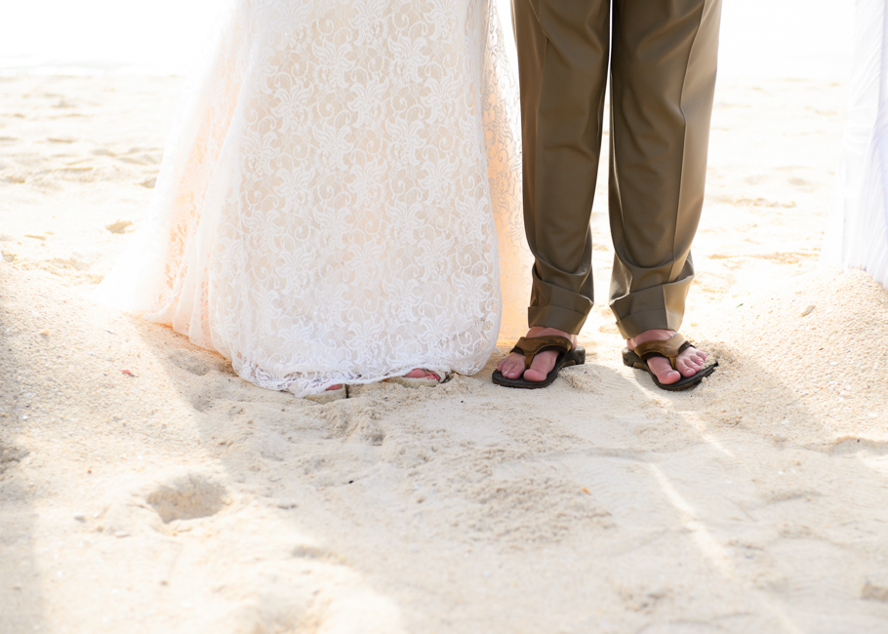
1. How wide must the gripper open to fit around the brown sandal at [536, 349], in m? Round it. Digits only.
0.11
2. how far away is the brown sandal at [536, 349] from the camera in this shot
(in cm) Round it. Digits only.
222
